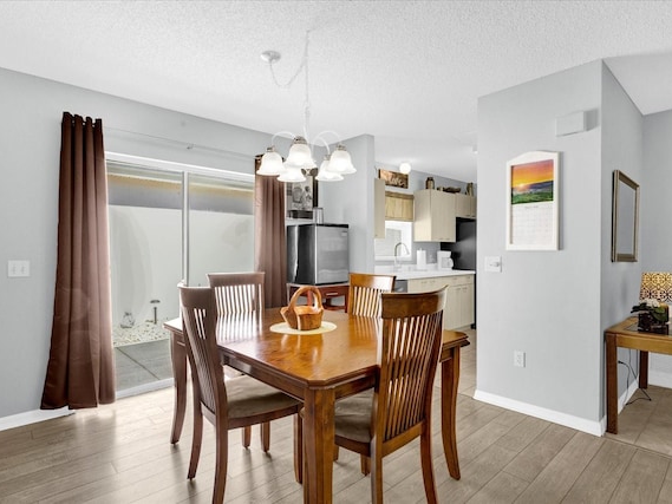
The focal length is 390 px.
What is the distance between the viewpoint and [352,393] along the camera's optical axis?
60.1 inches

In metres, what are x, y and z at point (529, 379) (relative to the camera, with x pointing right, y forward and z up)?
(1.44, 2.85, -0.95)

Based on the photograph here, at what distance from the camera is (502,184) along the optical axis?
3.01 m

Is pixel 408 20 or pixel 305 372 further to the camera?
pixel 408 20

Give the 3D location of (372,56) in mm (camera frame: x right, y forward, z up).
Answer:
(236, 2475, 1249)

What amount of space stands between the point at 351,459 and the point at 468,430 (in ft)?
2.89

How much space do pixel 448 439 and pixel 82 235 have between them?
2.88 m

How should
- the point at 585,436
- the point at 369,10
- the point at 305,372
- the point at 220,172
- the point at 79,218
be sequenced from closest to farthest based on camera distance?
the point at 305,372 → the point at 369,10 → the point at 585,436 → the point at 79,218 → the point at 220,172

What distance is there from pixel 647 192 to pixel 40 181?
505 centimetres

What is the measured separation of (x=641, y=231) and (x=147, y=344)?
468 cm

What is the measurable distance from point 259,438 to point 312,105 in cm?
262

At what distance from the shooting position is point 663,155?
11.2 ft

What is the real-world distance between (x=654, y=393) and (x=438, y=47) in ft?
10.9

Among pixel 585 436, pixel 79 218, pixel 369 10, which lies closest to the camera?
pixel 369 10

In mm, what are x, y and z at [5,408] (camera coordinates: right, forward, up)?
(-2279, 2757, -1085)

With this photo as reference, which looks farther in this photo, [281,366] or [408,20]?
[408,20]

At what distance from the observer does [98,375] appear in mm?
3022

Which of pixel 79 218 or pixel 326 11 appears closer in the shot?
pixel 326 11

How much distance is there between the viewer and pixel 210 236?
3.93 m

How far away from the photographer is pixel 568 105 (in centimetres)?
265

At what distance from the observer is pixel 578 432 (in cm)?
255

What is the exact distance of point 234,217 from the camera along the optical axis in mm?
4116

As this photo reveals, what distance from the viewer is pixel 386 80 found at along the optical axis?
284 cm
